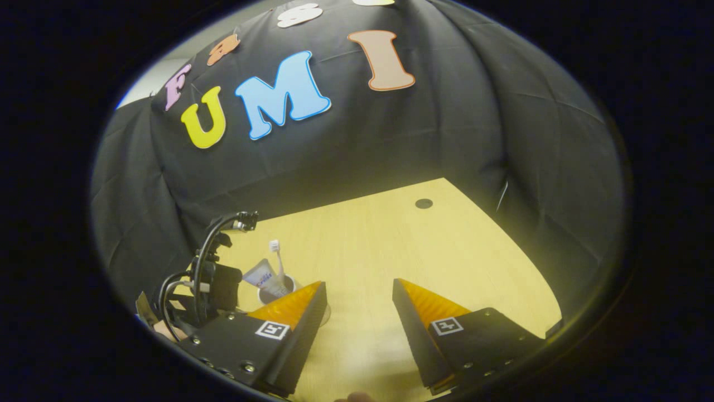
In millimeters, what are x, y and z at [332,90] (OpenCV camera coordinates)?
(-77, -409, 447)

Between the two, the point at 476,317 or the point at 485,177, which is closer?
the point at 476,317

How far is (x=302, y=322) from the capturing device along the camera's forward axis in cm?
8.1

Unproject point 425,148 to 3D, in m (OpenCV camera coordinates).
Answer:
(0.239, -0.225, 0.560)

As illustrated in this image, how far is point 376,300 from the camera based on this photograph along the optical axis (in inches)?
11.34

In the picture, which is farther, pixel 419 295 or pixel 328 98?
pixel 328 98

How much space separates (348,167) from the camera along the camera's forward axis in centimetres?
60.9

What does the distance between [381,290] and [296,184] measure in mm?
517

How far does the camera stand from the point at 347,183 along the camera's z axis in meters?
0.646

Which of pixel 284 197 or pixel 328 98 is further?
pixel 284 197

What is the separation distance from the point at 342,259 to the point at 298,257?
12.6 centimetres

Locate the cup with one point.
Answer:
[266, 294]

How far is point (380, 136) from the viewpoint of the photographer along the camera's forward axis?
0.543 meters

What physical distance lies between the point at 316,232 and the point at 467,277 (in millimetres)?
431

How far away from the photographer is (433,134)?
52.6 centimetres

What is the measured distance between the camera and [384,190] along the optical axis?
66.0cm

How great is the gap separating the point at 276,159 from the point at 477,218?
68.7 centimetres

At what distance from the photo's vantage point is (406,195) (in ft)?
1.949
